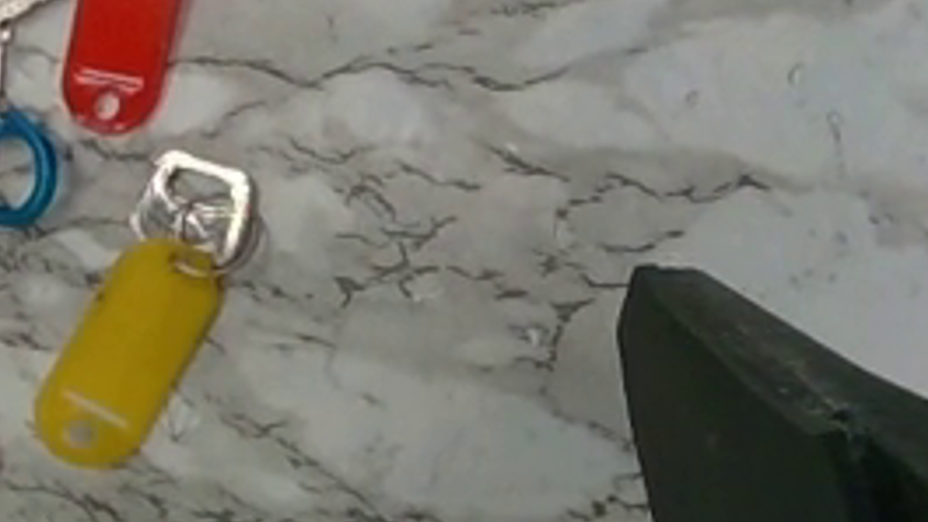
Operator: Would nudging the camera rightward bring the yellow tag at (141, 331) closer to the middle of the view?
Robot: No.
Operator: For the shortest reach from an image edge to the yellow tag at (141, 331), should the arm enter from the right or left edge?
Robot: Left.
